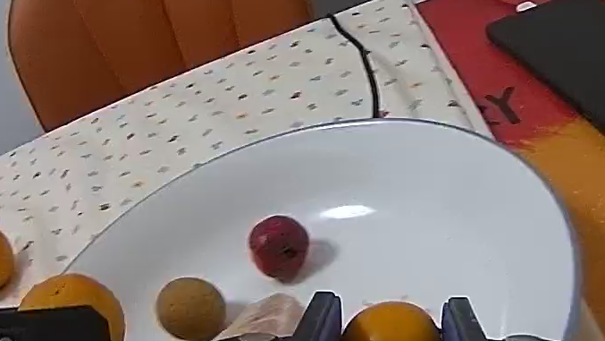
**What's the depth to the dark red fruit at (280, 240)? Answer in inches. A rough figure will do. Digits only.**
10

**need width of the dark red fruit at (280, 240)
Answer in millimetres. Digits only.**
24

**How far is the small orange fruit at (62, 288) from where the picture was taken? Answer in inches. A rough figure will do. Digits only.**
8

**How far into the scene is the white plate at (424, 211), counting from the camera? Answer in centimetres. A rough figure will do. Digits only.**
26

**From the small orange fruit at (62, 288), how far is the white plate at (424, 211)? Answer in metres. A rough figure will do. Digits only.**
0.14

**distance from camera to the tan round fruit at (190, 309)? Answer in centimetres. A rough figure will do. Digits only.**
24

